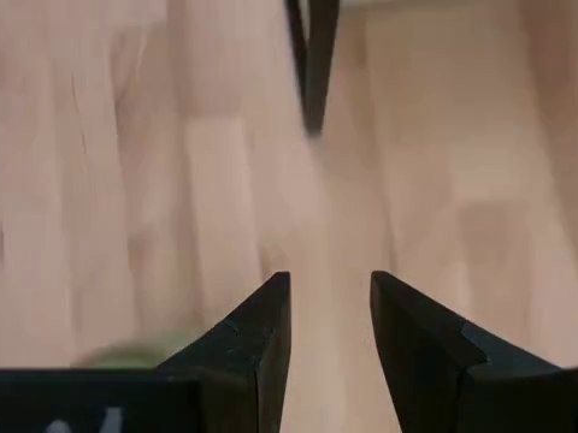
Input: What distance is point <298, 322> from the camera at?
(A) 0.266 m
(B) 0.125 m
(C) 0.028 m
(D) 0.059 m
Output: (A)
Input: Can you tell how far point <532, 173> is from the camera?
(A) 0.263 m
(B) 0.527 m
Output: (A)
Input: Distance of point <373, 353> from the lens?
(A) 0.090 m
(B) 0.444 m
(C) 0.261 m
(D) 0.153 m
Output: (C)
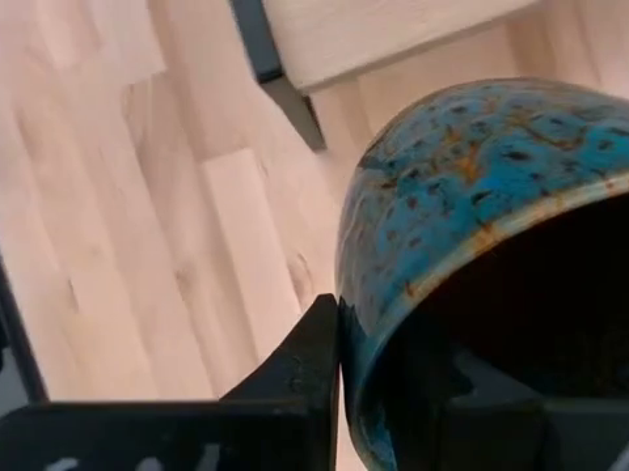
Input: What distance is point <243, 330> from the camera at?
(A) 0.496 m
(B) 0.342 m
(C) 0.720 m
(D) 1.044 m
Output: (B)
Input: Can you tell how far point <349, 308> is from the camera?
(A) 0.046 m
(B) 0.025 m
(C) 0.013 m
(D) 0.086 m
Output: (D)
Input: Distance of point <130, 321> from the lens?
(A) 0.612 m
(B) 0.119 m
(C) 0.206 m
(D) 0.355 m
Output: (D)
